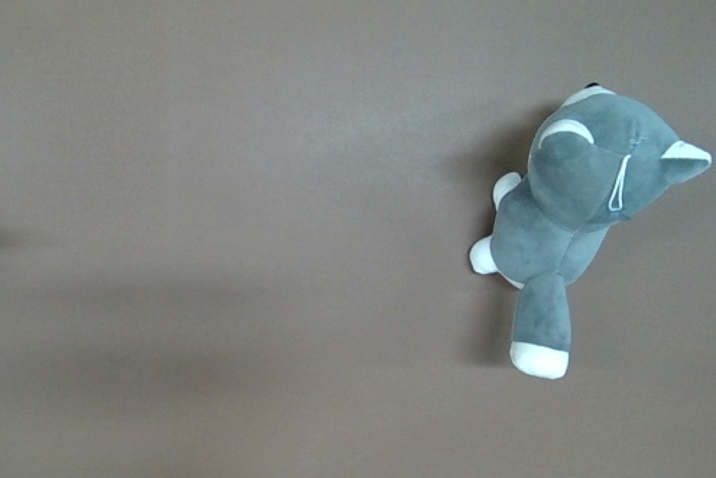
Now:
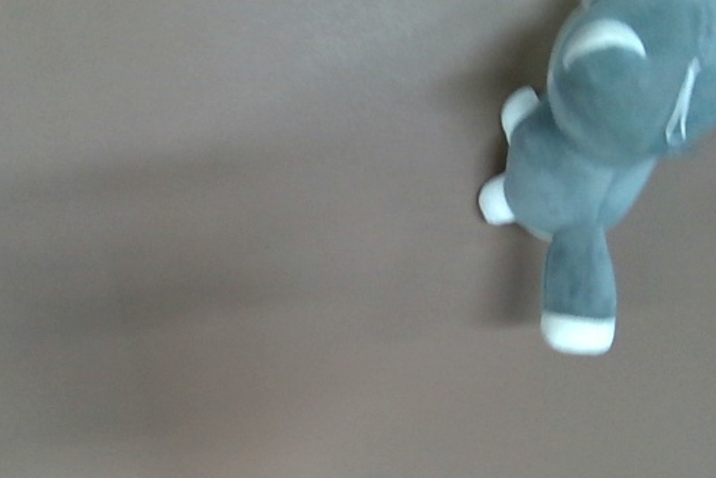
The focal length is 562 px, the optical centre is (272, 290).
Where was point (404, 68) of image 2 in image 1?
[422, 143]
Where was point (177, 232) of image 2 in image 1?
[224, 242]
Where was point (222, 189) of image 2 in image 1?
[267, 213]
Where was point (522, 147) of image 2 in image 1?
[506, 211]
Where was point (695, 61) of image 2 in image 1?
[628, 155]
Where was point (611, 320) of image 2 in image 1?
[565, 352]
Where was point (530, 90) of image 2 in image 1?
[516, 174]
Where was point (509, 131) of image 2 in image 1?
[498, 201]
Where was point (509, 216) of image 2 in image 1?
[493, 267]
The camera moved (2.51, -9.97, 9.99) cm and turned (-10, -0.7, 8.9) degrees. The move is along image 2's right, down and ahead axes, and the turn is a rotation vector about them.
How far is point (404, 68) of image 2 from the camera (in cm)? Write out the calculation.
In image 1: (422, 143)
Lens distortion: small
With the camera's turn undone = (422, 143) rotated by (10, 0.7, -8.9) degrees = (406, 7)
Parallax in y = 7 − 68 = -61 px
Pixels from centre = 7 − 290 = -283 px
Depth = (focal length × move down − pixels from centre × move ahead) / parallax = (562 × (-9.97) − (-283) × 9.99) / (-61) = (-5603.14 − (-2827.17)) / (-61) = -2775.97 / (-61) = 45.5 cm
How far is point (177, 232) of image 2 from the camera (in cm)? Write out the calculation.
In image 1: (224, 242)
Lens distortion: small
With the camera's turn undone = (224, 242) rotated by (10, 0.7, -8.9) degrees = (215, 149)
Parallax in y = 149 − 232 = -83 px
Pixels from centre = 149 − 290 = -141 px
Depth = (focal length × move down − pixels from centre × move ahead) / parallax = (562 × (-9.97) − (-141) × 9.99) / (-83) = (-5603.14 − (-1408.59)) / (-83) = -4194.55 / (-83) = 50.5 cm
